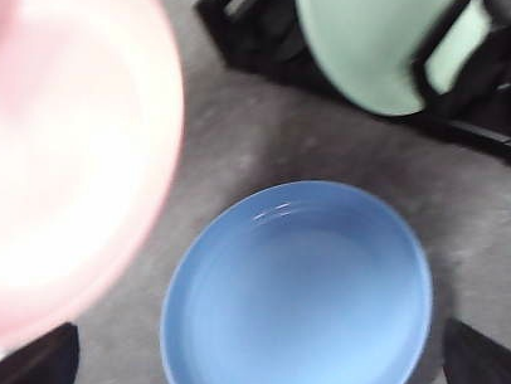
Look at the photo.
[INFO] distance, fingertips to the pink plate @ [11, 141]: 9 inches
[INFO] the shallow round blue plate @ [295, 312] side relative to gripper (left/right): right
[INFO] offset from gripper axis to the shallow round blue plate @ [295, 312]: right 1 inch, down 6 inches
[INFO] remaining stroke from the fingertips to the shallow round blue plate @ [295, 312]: 10 inches
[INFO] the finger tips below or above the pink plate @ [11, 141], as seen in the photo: below
